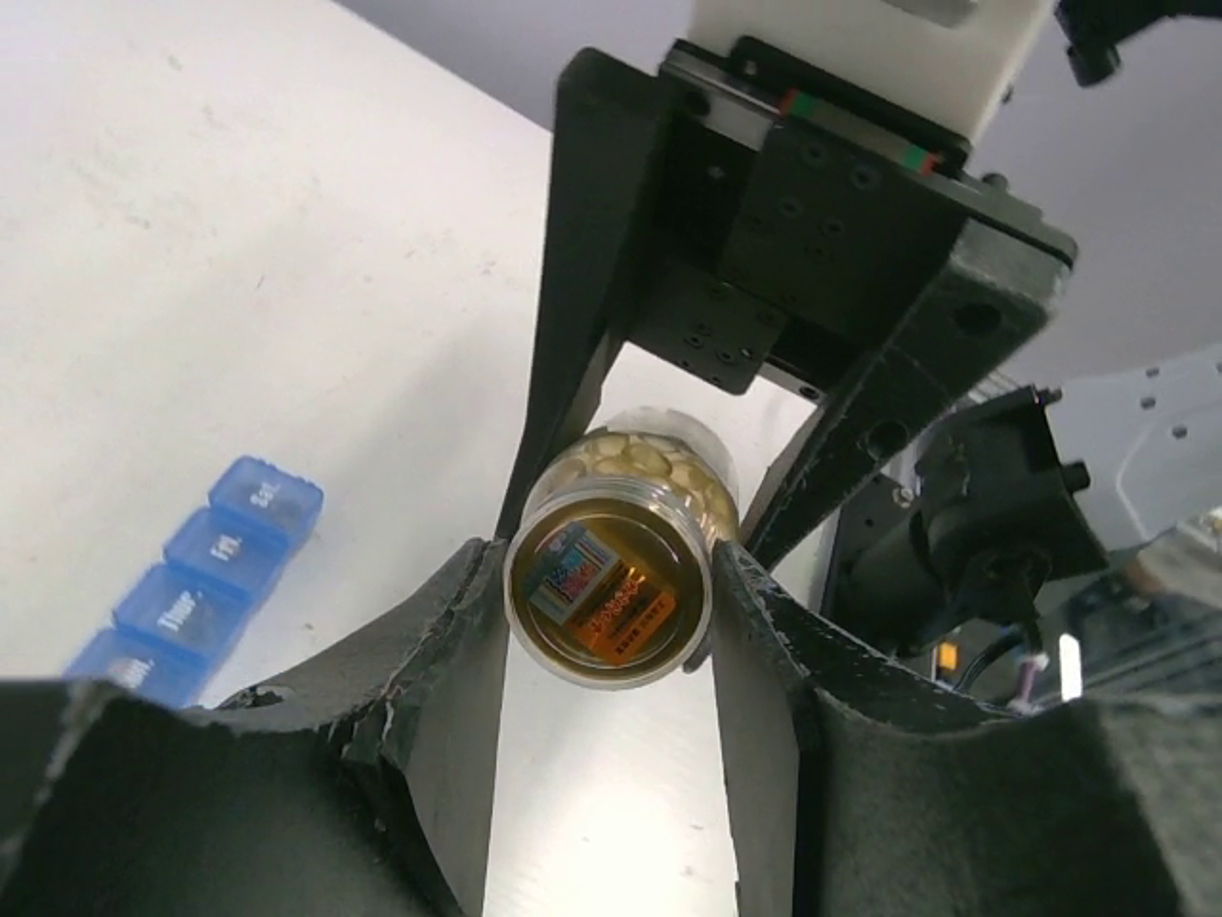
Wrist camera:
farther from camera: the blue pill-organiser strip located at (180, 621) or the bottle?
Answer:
the blue pill-organiser strip
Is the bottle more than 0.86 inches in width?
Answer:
yes
